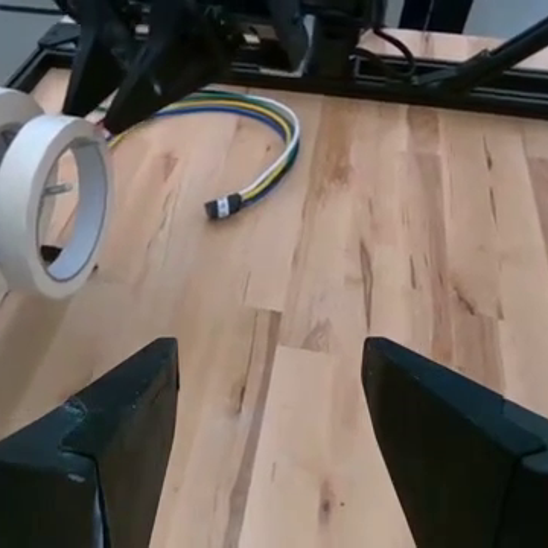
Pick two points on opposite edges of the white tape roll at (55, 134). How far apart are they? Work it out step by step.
True size ≈ 9.6 cm
Edge pixels: (37, 293), (66, 117)
Apparent size = √((66 − 37)² + (293 − 117)²) = 178 px
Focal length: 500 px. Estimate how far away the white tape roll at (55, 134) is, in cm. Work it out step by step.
Depth = focal length × true size ÷ apparent size = 500 × 9.6 ÷ 178 = 27.0 cm
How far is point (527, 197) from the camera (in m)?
0.486
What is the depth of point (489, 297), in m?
0.414
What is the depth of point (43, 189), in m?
0.253
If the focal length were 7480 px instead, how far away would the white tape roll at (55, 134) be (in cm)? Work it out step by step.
Depth = focal length × true size ÷ apparent size = 7480 × 9.6 ÷ 178 = 403.4 cm
